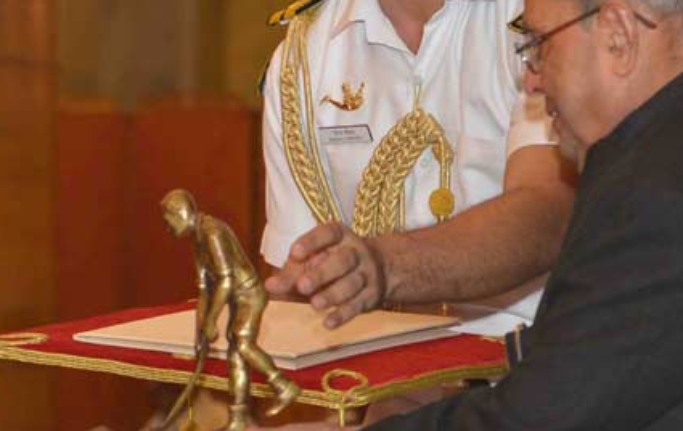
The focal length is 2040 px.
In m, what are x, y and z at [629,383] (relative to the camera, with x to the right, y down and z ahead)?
(0.39, 0.23, 2.85)

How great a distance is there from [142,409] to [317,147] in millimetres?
2348

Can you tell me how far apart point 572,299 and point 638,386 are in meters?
0.15

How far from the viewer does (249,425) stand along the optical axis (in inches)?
136

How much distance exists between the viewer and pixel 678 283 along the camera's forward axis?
2825 millimetres

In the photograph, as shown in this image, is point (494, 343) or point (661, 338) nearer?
point (661, 338)

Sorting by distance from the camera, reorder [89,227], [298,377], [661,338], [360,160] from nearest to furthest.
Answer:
[661,338], [298,377], [360,160], [89,227]

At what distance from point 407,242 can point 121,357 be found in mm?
543

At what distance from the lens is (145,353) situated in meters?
3.60

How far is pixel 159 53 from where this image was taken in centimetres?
1562

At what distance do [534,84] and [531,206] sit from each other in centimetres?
55

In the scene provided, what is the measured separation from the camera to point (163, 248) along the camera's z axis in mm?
11926

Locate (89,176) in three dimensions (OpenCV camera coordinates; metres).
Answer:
(-1.47, -0.23, 11.87)

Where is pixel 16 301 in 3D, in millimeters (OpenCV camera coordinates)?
(-1441, 383, 8997)

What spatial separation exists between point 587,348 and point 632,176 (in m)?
0.25

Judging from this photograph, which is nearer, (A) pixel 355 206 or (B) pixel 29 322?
(A) pixel 355 206

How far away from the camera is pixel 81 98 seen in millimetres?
13833

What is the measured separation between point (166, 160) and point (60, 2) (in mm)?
2781

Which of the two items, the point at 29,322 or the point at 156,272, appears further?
the point at 156,272

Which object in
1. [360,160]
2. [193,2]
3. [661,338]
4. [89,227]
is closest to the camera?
[661,338]

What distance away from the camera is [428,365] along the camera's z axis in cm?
359

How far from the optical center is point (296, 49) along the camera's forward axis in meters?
4.35

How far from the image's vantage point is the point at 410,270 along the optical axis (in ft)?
11.7
